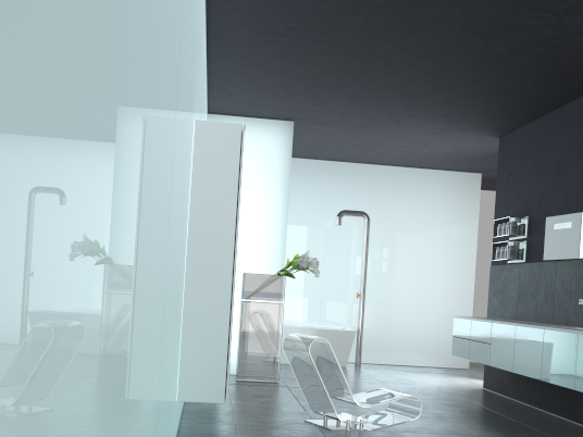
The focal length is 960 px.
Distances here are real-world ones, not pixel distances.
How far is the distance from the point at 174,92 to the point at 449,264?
47.7ft

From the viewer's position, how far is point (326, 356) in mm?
9080

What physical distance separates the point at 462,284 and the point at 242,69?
8501 millimetres

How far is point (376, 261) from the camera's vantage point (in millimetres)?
18176

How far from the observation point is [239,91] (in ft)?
41.3

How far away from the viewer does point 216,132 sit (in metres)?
7.72

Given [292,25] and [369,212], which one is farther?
[369,212]

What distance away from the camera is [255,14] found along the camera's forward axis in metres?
9.06

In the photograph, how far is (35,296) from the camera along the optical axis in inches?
45.6

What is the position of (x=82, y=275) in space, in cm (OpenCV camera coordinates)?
(-34, 9, 157)

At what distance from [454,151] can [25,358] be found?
1538 cm

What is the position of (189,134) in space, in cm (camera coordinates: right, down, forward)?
(-69, -57, 672)

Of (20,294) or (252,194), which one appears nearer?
(20,294)

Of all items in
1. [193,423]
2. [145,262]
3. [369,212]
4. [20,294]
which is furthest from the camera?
[369,212]

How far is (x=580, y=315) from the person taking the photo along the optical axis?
10.7m

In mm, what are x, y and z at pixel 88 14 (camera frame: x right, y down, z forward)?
(-300, -301, 1485)

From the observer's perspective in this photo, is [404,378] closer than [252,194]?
No

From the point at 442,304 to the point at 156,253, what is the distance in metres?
15.1

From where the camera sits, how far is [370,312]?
59.3 ft

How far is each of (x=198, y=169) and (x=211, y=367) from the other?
5.14ft

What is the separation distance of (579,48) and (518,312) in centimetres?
463

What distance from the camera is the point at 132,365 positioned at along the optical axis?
2.73 metres

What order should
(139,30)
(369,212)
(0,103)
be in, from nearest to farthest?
(0,103)
(139,30)
(369,212)
